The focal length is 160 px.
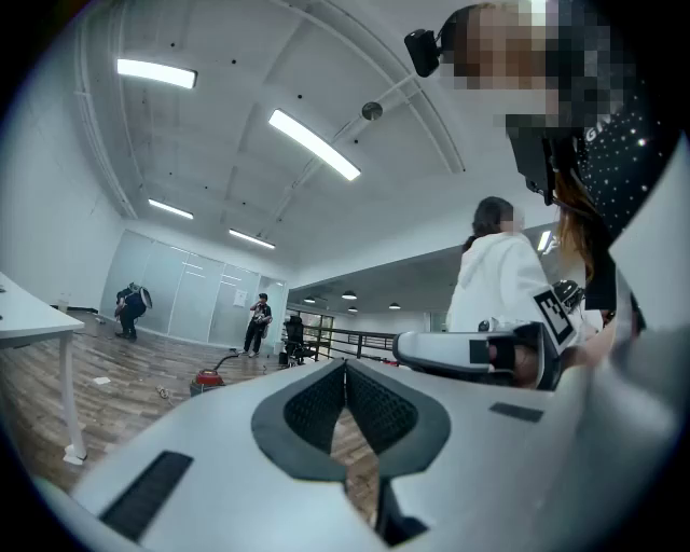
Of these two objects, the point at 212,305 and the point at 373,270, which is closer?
the point at 373,270

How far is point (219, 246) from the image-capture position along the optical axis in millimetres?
4344

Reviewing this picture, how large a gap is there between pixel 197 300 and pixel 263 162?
4.12 meters

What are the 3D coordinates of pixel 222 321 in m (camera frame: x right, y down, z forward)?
(-3.712, 1.359, 4.145)

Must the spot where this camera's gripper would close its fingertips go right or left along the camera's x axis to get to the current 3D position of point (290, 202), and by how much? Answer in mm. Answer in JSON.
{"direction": "left", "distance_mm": 1409}

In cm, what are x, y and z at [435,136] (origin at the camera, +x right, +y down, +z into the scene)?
(130.3, -205.5, 175.3)

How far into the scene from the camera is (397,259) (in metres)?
2.75

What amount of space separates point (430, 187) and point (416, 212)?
564 millimetres

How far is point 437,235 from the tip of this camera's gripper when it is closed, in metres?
2.67

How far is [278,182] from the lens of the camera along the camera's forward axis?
10.788ft

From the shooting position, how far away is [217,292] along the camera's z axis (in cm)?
416.2

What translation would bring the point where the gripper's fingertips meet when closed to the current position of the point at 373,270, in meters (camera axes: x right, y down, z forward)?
(0.553, -0.191, 3.118)

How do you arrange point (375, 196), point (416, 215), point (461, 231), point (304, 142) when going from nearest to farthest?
1. point (304, 142)
2. point (461, 231)
3. point (416, 215)
4. point (375, 196)

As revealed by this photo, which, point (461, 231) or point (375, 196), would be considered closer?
point (461, 231)

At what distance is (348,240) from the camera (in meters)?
3.92

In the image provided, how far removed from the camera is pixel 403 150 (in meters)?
2.28

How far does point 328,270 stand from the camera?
14.020ft

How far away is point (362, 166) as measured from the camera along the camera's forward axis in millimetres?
2735

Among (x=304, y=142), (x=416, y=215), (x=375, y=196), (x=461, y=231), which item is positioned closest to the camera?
(x=304, y=142)

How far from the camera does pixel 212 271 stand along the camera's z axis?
4.14 meters

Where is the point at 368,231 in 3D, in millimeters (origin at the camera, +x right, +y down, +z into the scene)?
(496, -1006, 3481)

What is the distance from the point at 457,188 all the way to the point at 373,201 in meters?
1.87

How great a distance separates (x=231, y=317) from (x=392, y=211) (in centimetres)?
530.8

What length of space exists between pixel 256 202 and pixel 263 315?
306.7 cm

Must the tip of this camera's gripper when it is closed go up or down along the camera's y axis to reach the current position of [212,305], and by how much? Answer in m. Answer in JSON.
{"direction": "down", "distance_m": 0.803}

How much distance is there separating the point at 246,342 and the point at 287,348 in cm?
161.9

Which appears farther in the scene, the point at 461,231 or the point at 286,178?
the point at 286,178
